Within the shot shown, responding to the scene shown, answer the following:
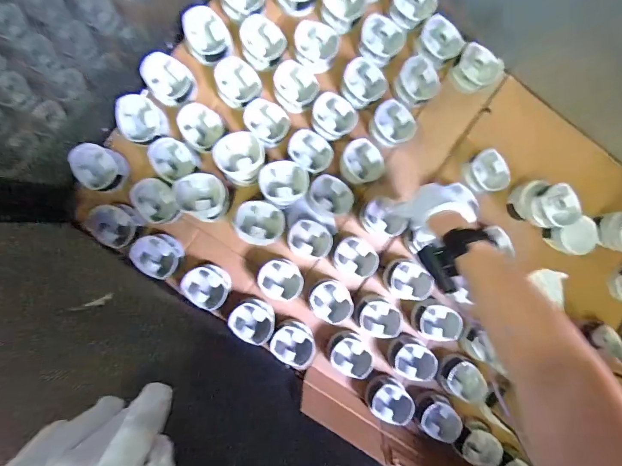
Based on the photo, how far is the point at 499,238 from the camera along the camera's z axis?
0.620 meters

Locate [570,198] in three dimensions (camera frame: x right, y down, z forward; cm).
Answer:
(45.1, -6.0, 57.9)

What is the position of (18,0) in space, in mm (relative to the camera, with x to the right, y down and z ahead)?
(-619, -493, 707)

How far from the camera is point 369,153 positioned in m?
0.604

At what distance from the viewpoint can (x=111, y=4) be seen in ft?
2.421

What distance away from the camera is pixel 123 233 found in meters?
0.586

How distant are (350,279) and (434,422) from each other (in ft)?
1.010

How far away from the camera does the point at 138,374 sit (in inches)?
22.05

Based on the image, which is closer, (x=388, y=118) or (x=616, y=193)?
(x=388, y=118)

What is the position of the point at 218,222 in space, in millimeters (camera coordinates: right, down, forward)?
(-174, -20, 626)

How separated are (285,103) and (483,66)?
37.5 cm

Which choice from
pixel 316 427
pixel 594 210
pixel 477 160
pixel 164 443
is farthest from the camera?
pixel 594 210

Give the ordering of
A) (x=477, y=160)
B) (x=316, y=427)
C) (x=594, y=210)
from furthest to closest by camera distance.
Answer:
(x=594, y=210) → (x=477, y=160) → (x=316, y=427)

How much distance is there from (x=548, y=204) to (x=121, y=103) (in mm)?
745

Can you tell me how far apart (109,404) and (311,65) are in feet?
1.896

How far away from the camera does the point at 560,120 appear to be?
674 mm

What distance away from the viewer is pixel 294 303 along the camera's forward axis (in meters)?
0.621

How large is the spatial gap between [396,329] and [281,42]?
55.0 cm

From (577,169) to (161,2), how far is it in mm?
968

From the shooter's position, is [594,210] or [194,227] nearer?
[194,227]

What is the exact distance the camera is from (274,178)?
0.549m

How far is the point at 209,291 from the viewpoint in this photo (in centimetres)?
60.0

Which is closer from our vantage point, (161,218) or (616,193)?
(161,218)
